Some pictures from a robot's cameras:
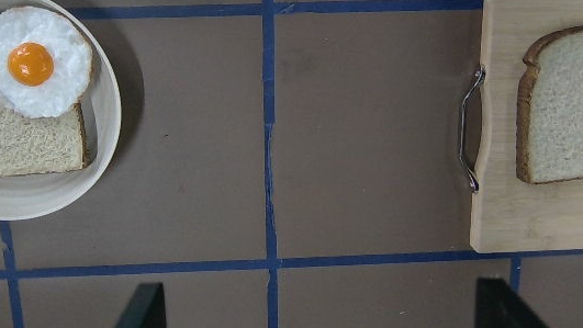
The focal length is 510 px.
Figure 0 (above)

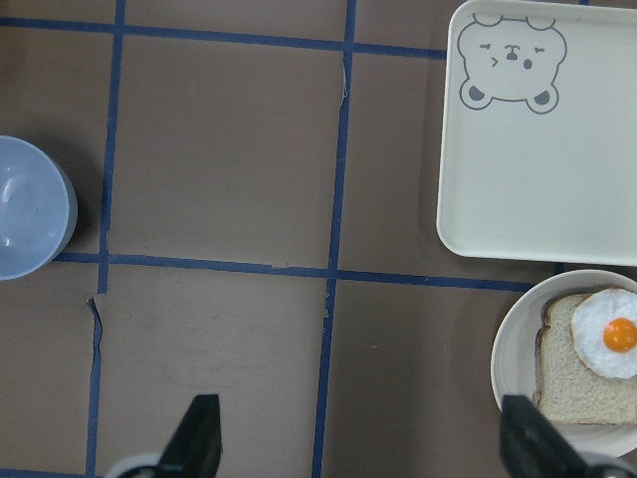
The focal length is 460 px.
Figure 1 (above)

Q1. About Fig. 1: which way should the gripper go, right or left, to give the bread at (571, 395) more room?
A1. left

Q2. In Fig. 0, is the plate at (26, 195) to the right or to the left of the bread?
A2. left

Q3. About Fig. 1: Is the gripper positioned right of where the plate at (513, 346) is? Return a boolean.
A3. false

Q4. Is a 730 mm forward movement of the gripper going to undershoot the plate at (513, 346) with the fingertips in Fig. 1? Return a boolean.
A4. false

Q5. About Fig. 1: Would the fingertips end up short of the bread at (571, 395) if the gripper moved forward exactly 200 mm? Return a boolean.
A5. true

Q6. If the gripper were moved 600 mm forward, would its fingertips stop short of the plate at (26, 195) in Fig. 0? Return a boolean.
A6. false

